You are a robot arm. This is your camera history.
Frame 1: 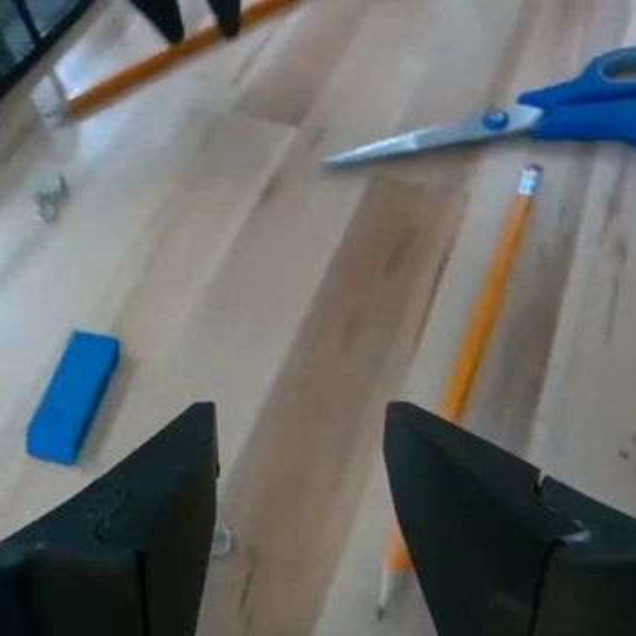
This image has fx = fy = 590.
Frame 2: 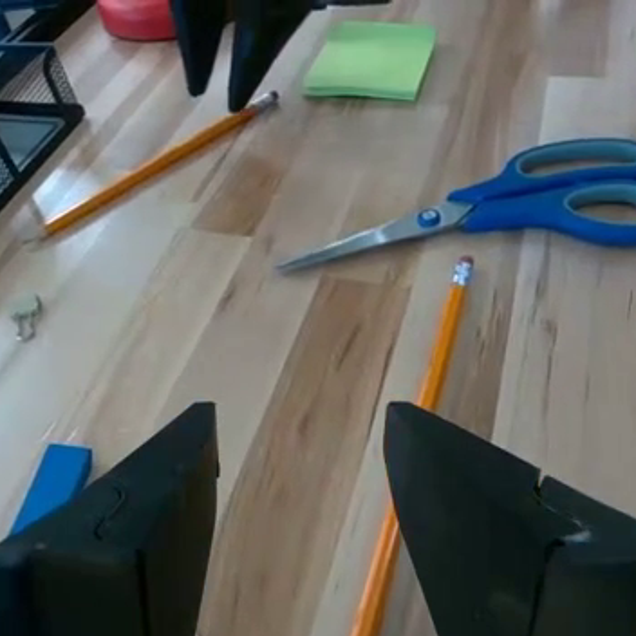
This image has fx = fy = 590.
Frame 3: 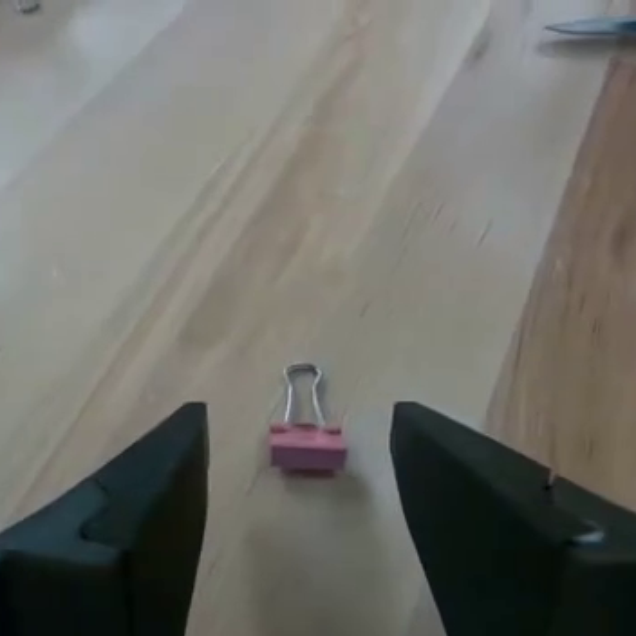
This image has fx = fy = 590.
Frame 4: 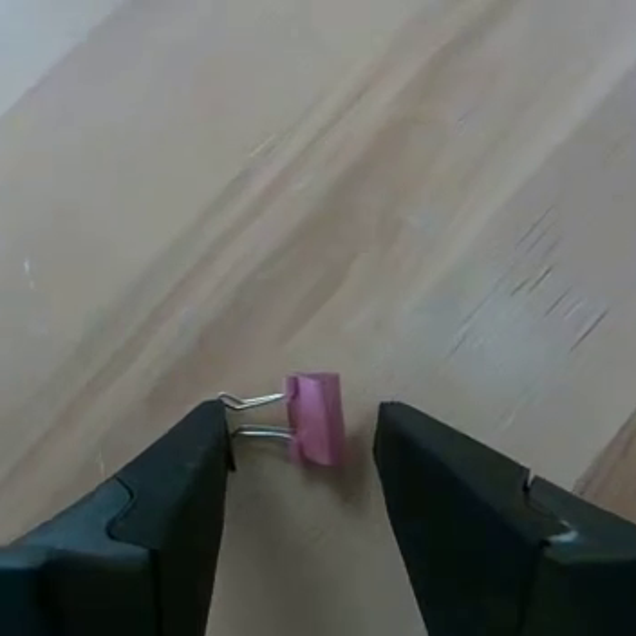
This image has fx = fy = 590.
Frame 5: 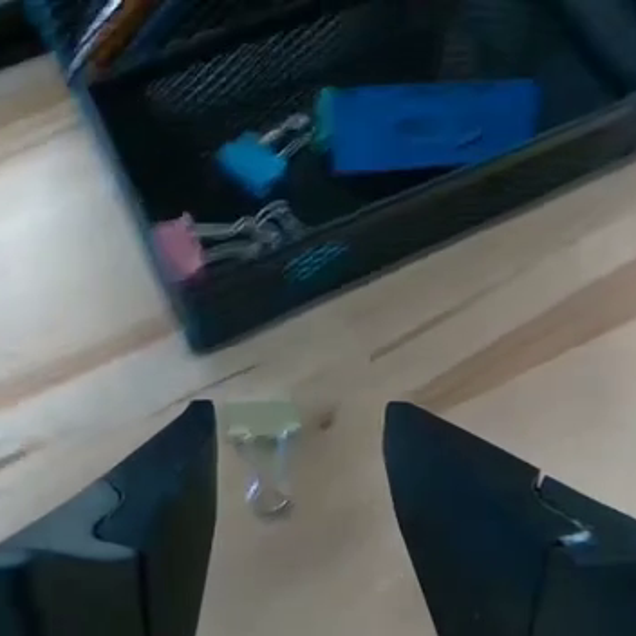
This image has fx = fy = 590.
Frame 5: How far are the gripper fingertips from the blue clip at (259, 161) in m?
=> 0.075 meters.
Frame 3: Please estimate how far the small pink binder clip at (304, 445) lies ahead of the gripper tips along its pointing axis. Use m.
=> 0.009 meters.
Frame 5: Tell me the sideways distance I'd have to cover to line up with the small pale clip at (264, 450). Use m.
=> 0.009 meters left.
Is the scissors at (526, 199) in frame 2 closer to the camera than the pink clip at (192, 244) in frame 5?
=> No.
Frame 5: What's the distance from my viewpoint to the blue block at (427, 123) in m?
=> 0.144 meters.
